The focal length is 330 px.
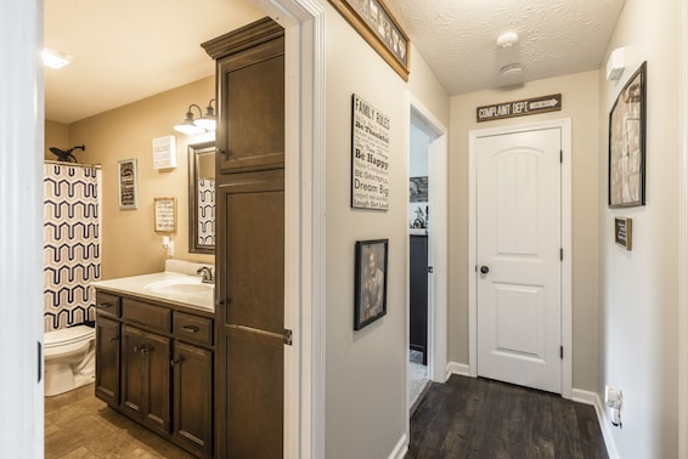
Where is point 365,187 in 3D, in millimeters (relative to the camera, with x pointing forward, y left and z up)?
(1532, -101, 197)

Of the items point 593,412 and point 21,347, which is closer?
point 21,347

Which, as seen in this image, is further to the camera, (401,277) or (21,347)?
(401,277)

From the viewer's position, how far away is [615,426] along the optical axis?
1816 millimetres

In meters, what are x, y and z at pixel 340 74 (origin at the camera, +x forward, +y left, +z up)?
(1.34, 0.01, 0.64)

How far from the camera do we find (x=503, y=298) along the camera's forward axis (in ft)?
9.08

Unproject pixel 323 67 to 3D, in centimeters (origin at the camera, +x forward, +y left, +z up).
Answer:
(121, 7, 60)

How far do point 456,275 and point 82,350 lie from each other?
3232 mm

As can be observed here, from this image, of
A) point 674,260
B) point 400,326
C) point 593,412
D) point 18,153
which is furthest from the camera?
point 593,412

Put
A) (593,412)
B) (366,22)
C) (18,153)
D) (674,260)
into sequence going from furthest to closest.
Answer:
1. (593,412)
2. (366,22)
3. (674,260)
4. (18,153)

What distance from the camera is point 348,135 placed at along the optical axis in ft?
4.59

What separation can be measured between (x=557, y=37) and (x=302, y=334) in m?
2.27

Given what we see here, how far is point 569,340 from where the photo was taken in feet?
8.30

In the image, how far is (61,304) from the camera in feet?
10.6

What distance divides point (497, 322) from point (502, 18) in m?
2.25

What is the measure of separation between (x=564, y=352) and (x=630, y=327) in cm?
120

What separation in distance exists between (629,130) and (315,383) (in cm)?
178

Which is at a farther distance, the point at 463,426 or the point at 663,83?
the point at 463,426

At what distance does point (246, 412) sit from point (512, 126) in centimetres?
277

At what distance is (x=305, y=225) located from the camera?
120 cm

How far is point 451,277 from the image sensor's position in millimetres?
2978

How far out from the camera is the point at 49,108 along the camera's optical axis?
10.8 ft

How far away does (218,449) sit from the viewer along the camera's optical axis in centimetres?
173
